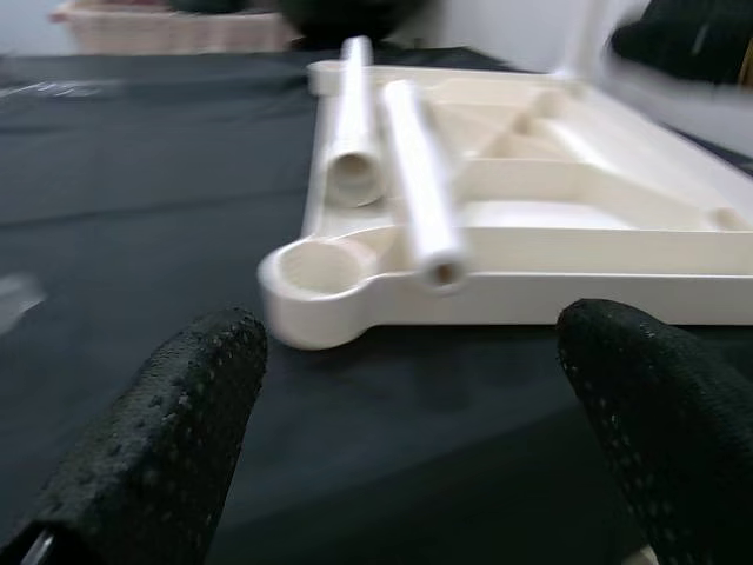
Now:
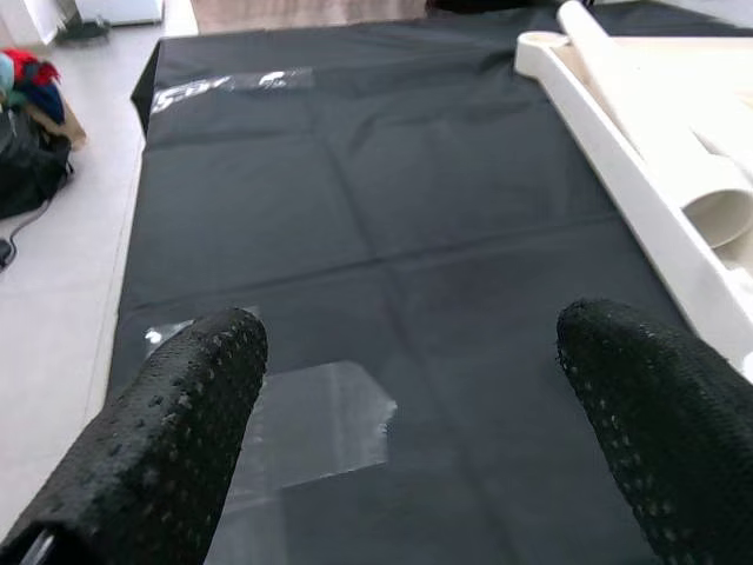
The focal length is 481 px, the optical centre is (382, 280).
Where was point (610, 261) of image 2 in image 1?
[282, 213]
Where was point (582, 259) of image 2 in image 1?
[261, 211]
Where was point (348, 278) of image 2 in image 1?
[54, 220]
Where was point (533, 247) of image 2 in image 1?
[226, 204]
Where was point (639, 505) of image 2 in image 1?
on the gripper
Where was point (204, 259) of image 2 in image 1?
out of view
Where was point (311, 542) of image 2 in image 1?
out of view
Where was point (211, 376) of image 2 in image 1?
on the gripper
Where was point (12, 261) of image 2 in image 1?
out of view
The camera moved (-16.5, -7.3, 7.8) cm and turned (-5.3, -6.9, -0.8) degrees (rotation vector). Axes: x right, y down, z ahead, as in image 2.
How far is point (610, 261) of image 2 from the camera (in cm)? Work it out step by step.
Same point in image 1: (282, 213)
Lens distortion: small
Corrected for the turn = (282, 213) rotated by (5.3, 6.9, 0.8) degrees = (341, 167)
Shift in x = 341 − 610 = -269 px
Pixels from centre = 341 − 382 = -41 px
Depth = (focal length × move right − pixels from centre × move ahead) ÷ shift = (481 × (-16.5) − (-41) × 7.8) ÷ (-269) = (-7936.5 − (-319.8)) ÷ (-269) = -7616.7 ÷ (-269) = 28.3 cm
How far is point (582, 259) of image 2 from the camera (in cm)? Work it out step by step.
Same point in image 1: (261, 211)
Lens distortion: small
Corrected for the turn = (261, 211) rotated by (5.3, 6.9, 0.8) degrees = (321, 166)
Shift in x = 321 − 582 = -261 px
Pixels from centre = 321 − 382 = -61 px
Depth = (focal length × move right − pixels from centre × move ahead) ÷ shift = (481 × (-16.5) − (-61) × 7.8) ÷ (-261) = (-7936.5 − (-475.8)) ÷ (-261) = -7460.7 ÷ (-261) = 28.6 cm
